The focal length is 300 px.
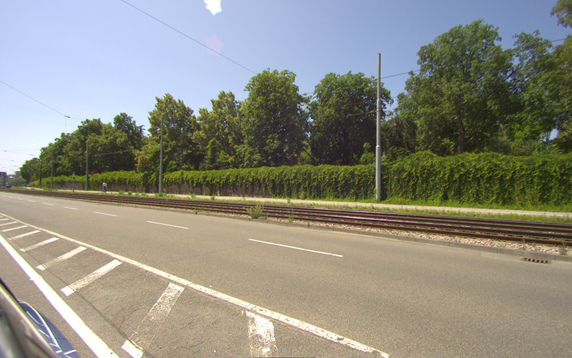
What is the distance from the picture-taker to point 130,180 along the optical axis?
158 ft

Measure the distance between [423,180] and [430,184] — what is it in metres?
0.48

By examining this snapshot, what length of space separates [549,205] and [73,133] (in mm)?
93939

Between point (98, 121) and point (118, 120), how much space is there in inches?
214

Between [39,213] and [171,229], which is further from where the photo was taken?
[39,213]

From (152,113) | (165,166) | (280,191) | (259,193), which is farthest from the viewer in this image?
(152,113)

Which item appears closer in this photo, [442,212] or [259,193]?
[442,212]

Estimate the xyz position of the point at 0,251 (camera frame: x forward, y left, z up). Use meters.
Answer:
(6.54, 6.18, -1.58)

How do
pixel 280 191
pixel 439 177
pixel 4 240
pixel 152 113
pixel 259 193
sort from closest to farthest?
pixel 4 240, pixel 439 177, pixel 280 191, pixel 259 193, pixel 152 113

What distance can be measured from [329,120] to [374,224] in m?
22.2

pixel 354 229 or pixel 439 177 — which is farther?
pixel 439 177

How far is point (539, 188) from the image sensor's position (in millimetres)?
15664

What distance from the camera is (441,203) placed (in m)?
18.3

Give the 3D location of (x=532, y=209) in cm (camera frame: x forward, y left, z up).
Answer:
(1541, -1302, -158)

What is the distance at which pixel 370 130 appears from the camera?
32197 millimetres

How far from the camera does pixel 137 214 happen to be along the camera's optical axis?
50.7 feet

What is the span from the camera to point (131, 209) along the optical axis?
18.5 m

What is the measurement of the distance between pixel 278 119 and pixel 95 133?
60.8 metres

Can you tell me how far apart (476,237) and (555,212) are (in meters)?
9.50

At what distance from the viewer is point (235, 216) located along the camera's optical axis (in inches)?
559

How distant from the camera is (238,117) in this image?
145ft

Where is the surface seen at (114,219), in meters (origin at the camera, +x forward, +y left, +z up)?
(12.96, 7.30, -1.76)

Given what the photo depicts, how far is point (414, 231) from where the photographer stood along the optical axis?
975 centimetres
